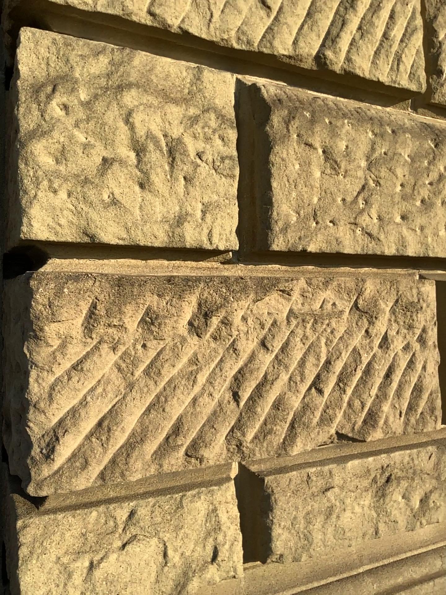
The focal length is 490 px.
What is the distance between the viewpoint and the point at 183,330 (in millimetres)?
1112

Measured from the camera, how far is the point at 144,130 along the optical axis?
1.09 meters

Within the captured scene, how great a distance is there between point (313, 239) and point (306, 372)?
34 centimetres

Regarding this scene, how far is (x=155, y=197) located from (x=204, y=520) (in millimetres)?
741

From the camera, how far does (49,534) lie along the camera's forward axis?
100cm

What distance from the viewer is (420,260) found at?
4.71 ft

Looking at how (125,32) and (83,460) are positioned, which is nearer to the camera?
(83,460)

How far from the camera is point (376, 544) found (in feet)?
4.64

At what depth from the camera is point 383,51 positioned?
1434mm

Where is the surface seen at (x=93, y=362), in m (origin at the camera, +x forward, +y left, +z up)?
(1.02, 0.27, -0.15)

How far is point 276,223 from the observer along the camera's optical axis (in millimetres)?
1239

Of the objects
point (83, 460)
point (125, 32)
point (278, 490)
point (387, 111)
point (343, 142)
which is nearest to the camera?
point (83, 460)

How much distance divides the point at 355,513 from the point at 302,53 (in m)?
1.24

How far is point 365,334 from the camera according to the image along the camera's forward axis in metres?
1.35

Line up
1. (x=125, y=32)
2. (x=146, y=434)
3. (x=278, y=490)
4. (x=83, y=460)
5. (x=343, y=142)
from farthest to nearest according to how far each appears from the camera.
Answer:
(x=343, y=142) > (x=278, y=490) > (x=125, y=32) > (x=146, y=434) > (x=83, y=460)

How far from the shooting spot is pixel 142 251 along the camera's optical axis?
1.17 m

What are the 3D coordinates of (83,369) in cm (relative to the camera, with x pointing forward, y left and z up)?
(101, 29, -16)

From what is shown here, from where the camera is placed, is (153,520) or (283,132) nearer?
(153,520)

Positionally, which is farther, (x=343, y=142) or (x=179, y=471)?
(x=343, y=142)

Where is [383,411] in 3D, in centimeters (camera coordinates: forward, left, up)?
(136, -45, -33)

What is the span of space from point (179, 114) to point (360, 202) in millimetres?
549

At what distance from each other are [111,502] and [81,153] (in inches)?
29.6

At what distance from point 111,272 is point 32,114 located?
1.17 ft
